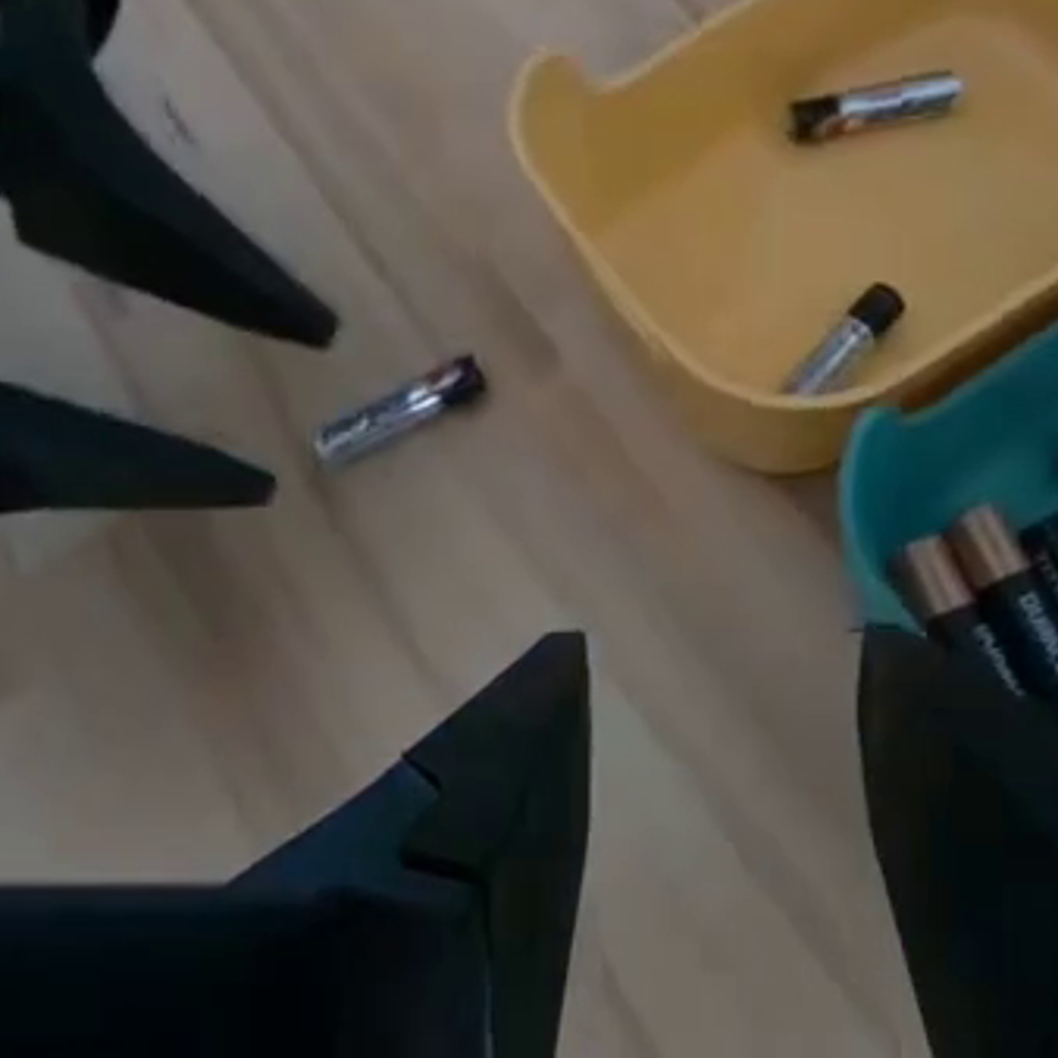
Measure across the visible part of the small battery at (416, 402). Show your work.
Actual size: about 4.3 cm
Edges: (318, 450), (479, 373)
Apparent size = sqrt((479 - 318)^2 + (450 - 373)^2) = 178 px
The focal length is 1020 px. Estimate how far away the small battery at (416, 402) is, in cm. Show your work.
Distance = focal length * actual size / apparent size = 1020 * 4.3 / 178 = 24.6 cm
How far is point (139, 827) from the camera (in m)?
0.22
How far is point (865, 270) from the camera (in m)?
0.25
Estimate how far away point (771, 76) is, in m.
0.26
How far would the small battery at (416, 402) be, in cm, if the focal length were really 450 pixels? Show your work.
Distance = focal length * actual size / apparent size = 450 * 4.3 / 178 = 10.9 cm
